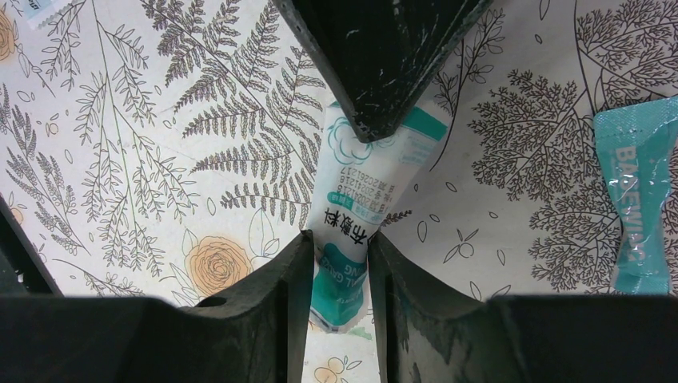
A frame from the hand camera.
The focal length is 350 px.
The gripper needs to line up with the teal packet near (636,128); what side-to-side move does that take? Probably 10.7 cm to the right.
The teal packet near (636,128): how far in front of the fingers, along the direction the hand points? Close to 1.6 cm.
